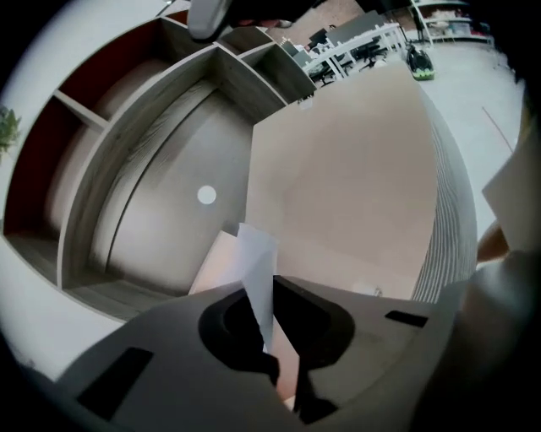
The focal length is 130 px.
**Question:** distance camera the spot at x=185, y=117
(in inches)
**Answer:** 9.6 in

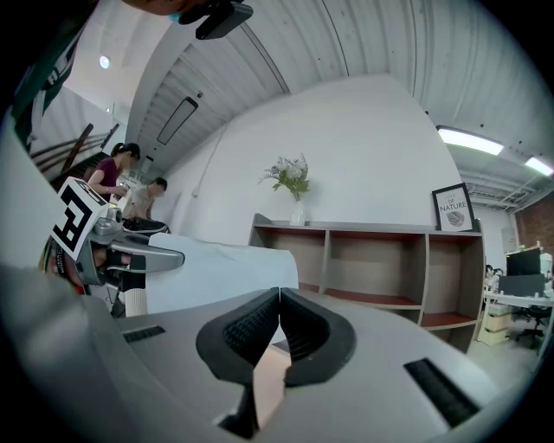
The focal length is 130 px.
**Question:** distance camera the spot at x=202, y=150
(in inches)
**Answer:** 67.8 in

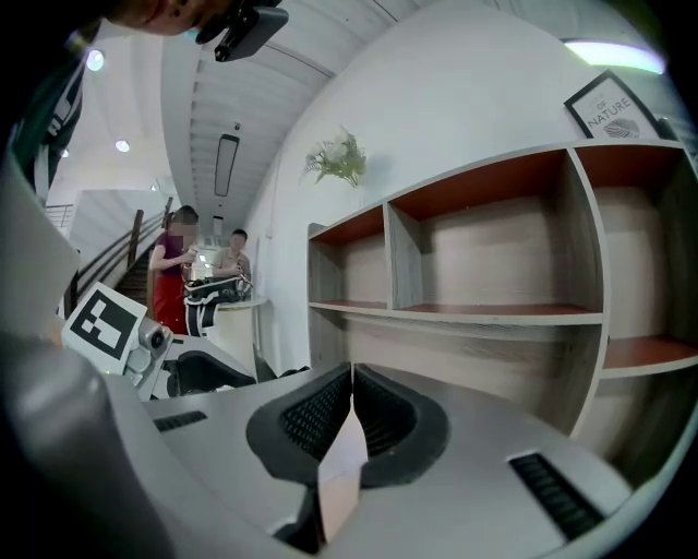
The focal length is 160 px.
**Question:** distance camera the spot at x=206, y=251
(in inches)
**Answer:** 159.1 in

